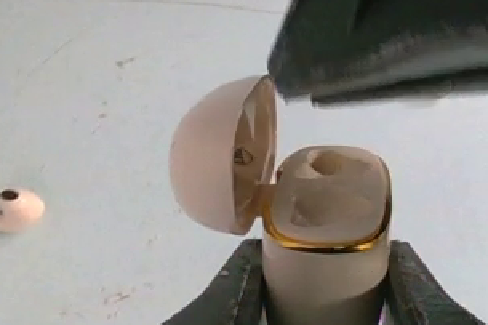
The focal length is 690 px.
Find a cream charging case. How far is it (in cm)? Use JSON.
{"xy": [317, 200], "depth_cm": 12.2}
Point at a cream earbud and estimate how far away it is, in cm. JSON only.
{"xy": [21, 205], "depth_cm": 25.1}
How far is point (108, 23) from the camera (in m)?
0.295
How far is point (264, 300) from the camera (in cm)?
12.2
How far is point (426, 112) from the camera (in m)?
0.336
